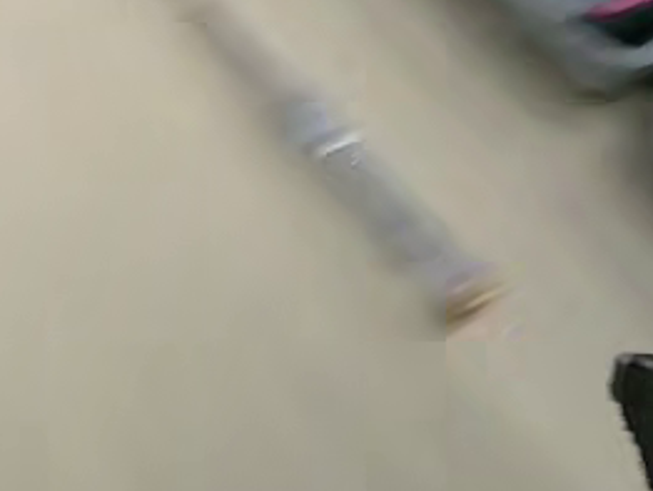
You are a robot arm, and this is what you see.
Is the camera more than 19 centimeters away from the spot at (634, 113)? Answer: yes
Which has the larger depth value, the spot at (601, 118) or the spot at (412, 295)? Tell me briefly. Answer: I think the spot at (601, 118).
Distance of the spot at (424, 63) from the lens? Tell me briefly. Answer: Approximately 26.5 centimeters.
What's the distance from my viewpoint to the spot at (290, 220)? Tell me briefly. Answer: Depth: 23.3 centimeters.
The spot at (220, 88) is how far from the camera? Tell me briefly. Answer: Depth: 25.0 centimeters.
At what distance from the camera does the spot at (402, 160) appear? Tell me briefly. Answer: Its depth is about 24.6 centimeters.
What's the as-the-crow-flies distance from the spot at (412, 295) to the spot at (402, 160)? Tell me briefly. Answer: I get 3.7 centimeters.
